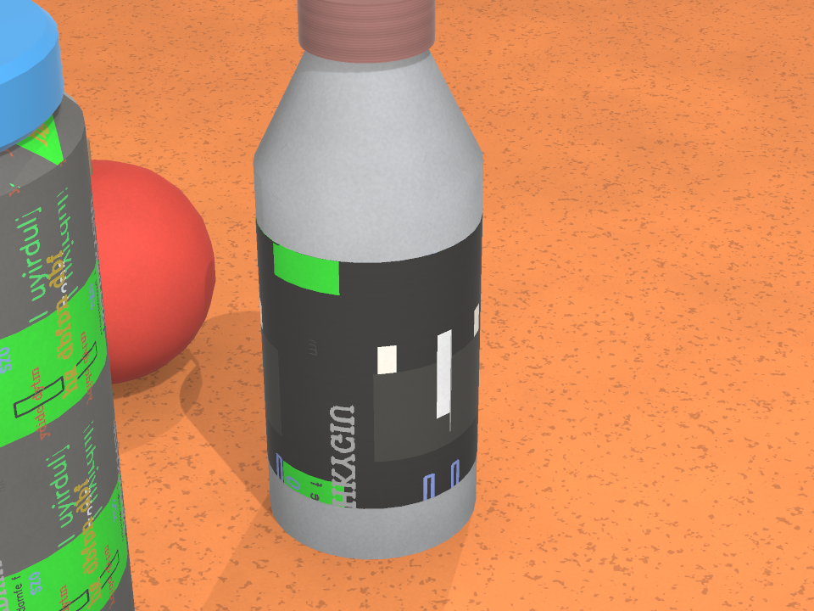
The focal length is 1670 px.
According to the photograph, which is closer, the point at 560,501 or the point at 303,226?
the point at 303,226

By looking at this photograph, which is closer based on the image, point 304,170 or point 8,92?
point 8,92

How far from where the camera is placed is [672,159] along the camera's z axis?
1.997 feet

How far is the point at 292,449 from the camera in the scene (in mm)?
395

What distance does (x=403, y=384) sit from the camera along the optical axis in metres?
0.379

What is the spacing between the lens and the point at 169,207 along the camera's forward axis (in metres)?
0.452

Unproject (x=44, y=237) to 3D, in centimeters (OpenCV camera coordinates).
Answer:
(-6.5, -1.2, 29.9)

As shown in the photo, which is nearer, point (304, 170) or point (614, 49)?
point (304, 170)

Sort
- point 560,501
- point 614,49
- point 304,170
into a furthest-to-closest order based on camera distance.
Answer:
point 614,49 > point 560,501 > point 304,170

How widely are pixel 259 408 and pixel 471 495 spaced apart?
7.6cm

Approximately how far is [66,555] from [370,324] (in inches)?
3.35

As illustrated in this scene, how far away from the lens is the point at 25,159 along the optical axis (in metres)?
0.294

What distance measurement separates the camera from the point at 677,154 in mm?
612

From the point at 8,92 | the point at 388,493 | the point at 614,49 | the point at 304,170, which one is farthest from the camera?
the point at 614,49

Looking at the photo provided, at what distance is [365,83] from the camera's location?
355mm

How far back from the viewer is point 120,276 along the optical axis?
437mm

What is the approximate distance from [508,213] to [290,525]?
0.193m

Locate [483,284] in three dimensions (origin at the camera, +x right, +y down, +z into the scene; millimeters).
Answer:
(24, -7, 524)

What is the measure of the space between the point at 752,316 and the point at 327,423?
17.5 cm

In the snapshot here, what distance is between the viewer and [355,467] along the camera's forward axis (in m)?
0.389

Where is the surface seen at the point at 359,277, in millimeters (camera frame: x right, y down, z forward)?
(-10, -6, 364)

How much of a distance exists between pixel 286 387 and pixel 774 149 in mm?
291

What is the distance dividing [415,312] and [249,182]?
0.233 m
